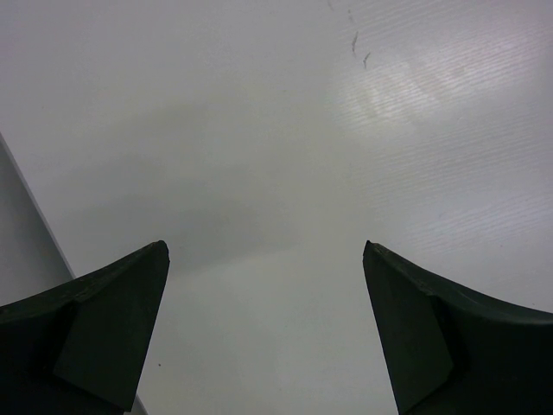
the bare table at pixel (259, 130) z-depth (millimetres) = 316
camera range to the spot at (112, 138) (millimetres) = 325
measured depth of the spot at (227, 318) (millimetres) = 373
